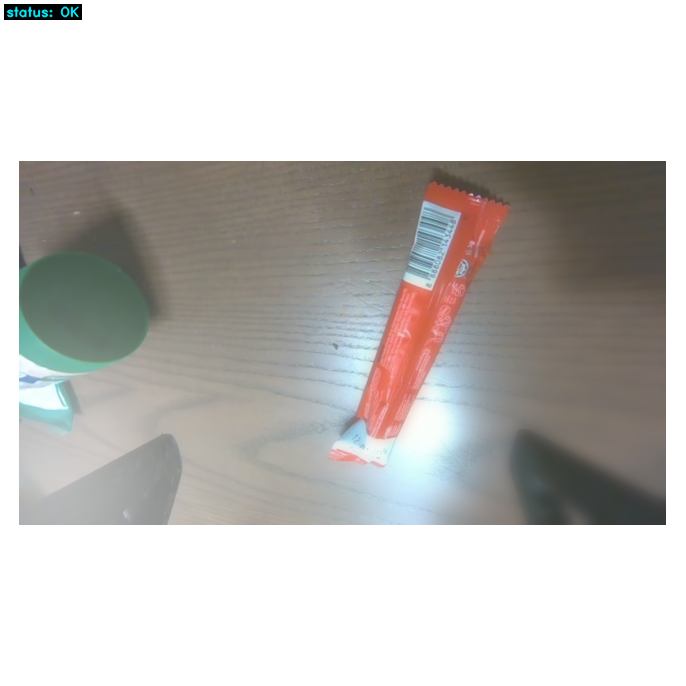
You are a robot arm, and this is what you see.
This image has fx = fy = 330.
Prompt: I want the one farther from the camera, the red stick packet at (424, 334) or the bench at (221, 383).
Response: The bench.

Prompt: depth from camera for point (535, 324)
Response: 14.3 centimeters.

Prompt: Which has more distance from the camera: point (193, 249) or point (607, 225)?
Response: Point (193, 249).

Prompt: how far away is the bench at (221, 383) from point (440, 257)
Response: 16.0 centimeters.

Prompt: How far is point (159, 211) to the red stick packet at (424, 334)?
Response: 16.3 centimeters.

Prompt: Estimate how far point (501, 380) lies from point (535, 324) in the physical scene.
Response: 3.1 centimeters.

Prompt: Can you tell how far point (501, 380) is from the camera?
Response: 15.7 centimeters.

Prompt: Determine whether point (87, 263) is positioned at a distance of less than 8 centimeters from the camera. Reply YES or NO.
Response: NO.

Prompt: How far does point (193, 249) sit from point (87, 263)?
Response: 6.0 centimeters.

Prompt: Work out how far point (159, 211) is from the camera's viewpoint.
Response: 18.6 centimeters.

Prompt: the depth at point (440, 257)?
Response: 13.5 centimeters.

